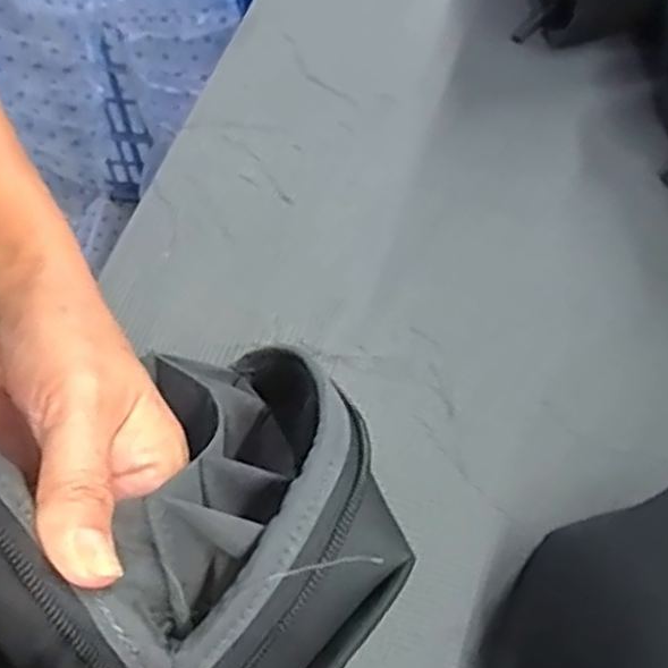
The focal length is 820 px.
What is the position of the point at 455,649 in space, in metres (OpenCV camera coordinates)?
(0.052, 0.136, 0.351)

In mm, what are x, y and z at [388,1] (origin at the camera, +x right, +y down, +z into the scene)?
(37, -232, 594)

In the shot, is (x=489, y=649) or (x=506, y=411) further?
(x=506, y=411)

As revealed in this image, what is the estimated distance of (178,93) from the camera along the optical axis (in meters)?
1.21

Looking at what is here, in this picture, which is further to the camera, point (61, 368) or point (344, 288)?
point (344, 288)

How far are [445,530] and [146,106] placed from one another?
1.02 m

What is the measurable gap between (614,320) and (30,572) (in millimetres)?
345

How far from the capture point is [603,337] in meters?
0.45

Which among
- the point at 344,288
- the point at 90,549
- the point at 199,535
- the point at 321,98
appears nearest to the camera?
the point at 90,549

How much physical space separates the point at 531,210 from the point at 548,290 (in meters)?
0.06

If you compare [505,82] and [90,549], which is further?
[505,82]

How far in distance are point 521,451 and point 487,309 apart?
8.6cm

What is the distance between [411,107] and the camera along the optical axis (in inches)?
20.79

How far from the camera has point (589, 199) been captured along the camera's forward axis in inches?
19.24

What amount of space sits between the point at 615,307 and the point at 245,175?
221 mm

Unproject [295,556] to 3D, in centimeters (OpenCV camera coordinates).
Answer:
(-1.0, 5.8, 21.2)

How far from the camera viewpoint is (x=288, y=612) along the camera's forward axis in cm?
21.3

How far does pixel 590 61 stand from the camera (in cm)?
53.4

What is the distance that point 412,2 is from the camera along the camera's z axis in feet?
1.94

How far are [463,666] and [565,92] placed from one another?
34.7 cm

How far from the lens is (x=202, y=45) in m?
1.14

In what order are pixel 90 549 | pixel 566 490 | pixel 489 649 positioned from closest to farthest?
pixel 90 549 → pixel 489 649 → pixel 566 490

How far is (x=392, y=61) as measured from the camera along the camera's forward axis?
21.62 inches
